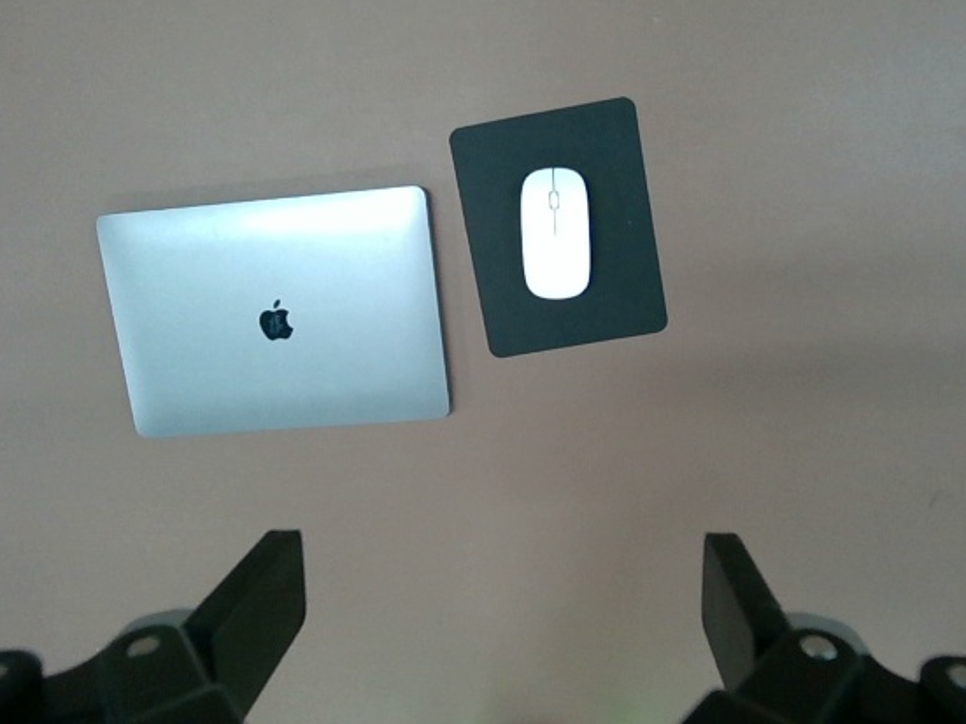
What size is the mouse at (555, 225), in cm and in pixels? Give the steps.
Real size ≈ 11.4 cm
Endpoints: (555, 167), (555, 298)
Size in pixels = 298 - 167 = 131 px
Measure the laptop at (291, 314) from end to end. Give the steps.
Real size ≈ 30.5 cm
Endpoints: (117, 330), (436, 301)
Size in pixels = sqrt((436 - 117)^2 + (330 - 301)^2) = 320 px
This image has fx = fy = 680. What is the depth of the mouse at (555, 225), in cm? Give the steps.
Distance from the camera = focal length * real size / size in pixels = 680 * 11.4 / 131 = 59.2 cm
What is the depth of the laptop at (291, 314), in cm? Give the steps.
Distance from the camera = focal length * real size / size in pixels = 680 * 30.5 / 320 = 64.8 cm
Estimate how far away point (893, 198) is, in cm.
59.2
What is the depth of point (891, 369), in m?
0.616
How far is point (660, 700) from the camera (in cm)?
67.7
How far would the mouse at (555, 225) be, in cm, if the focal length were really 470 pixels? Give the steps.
Distance from the camera = focal length * real size / size in pixels = 470 * 11.4 / 131 = 40.9 cm
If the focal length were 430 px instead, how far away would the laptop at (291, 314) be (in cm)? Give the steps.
Distance from the camera = focal length * real size / size in pixels = 430 * 30.5 / 320 = 41.0 cm
